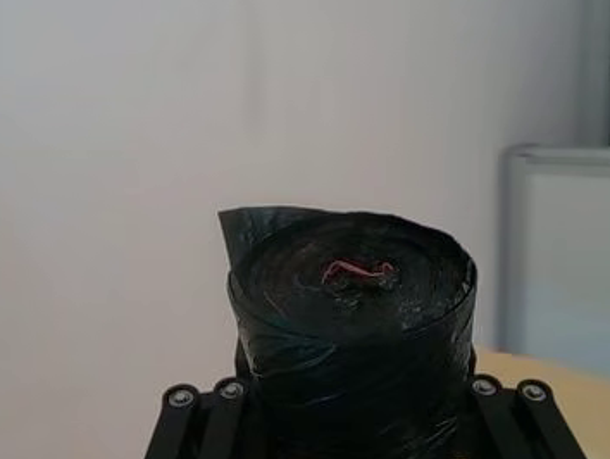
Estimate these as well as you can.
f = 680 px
Comparing how far the surface at x=466, y=97 and the surface at x=37, y=7 are from the camera, the farther is the surface at x=466, y=97.
From the viewpoint of this photo, the surface at x=131, y=413 is 19 inches away.
In this image, the depth of the surface at x=226, y=328 is roughly 21 inches.
The z-distance from the camera to the surface at x=393, y=320 is 5 inches.
